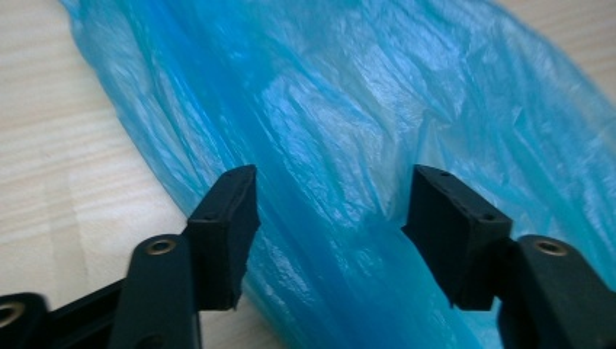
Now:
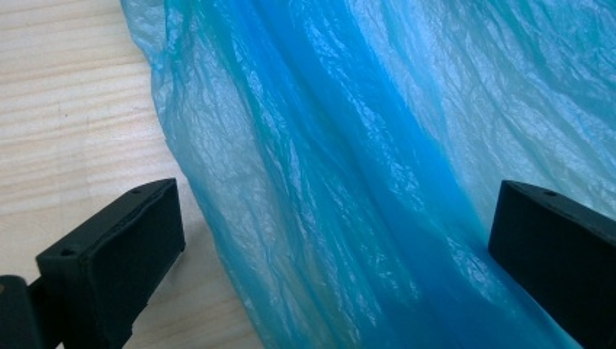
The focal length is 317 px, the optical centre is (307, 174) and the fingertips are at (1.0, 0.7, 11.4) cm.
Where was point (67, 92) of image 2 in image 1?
[47, 136]
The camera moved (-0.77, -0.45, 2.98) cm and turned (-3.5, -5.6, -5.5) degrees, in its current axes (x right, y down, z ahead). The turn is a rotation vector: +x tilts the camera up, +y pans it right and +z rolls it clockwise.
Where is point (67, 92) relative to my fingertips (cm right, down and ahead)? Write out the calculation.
Match in image 1: (47, 136)
Lens distortion: small
With the camera's turn undone = (47, 136) rotated by (3.5, 5.6, 5.5) degrees = (98, 98)
Disparity in x = 98 - 67 = 31 px
Pixels from centre = 98 - 307 = -209 px
Depth = (focal length · move right - pixels from centre · move ahead) / disparity = (317 · (-0.77) - (-209) · 2.98) / 31 = (-244.09 - (-622.82)) / 31 = 378.73 / 31 = 12.2 cm
Right of the camera ≈ -9.4 cm
Down from the camera ≈ -3.2 cm
From the fingertips = (right, down, depth) - fingertips = (-9.4, -3.2, 12.2) - (1.0, 0.7, 11.4) = (-10.4, -3.9, 0.8) cm
Would the fingertips close on that exact spot? no
